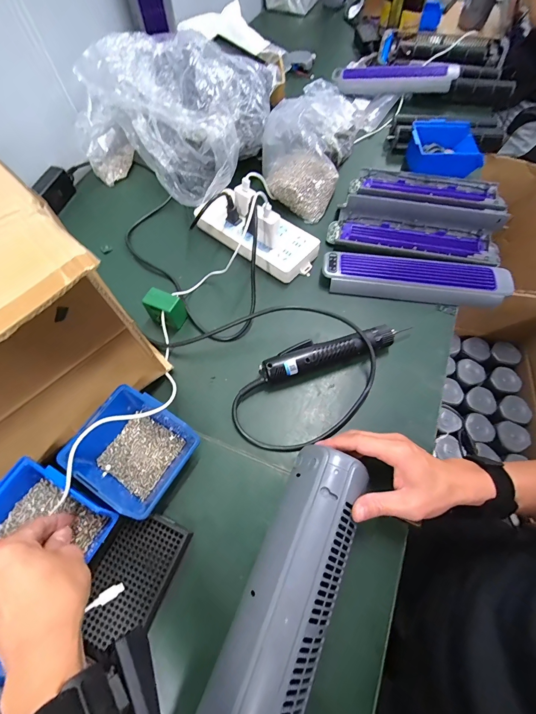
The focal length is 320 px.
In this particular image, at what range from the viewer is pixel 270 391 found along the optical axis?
1.501ft

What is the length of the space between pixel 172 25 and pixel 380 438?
95.8cm

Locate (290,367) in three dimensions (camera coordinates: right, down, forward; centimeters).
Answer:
(3.0, 1.5, 43.4)

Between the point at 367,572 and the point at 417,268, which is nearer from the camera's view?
the point at 367,572

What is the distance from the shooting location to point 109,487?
393 mm

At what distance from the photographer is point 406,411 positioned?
0.447 m

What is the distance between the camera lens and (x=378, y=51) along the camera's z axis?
863 millimetres

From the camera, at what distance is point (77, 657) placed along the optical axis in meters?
0.228

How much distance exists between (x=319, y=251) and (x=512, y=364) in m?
0.744

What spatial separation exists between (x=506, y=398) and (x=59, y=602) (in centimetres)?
105.6

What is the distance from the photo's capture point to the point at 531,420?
858mm

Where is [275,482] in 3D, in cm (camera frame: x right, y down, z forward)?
(1.0, 15.9, 39.9)

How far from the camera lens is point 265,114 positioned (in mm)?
625

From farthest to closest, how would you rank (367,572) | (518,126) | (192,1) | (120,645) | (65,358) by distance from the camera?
(192,1) → (518,126) → (65,358) → (367,572) → (120,645)

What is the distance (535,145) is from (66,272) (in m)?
1.573

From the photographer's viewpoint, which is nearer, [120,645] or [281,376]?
[120,645]

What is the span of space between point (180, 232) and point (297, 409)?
1.388 feet

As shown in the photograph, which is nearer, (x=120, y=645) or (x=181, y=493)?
(x=120, y=645)

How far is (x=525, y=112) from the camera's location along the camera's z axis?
968 millimetres

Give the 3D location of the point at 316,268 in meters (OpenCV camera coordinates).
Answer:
(0.086, -0.156, 0.556)

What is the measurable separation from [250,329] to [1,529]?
15.47 inches

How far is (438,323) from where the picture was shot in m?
0.502

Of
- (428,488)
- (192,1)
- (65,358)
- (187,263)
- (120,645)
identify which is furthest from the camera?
(192,1)
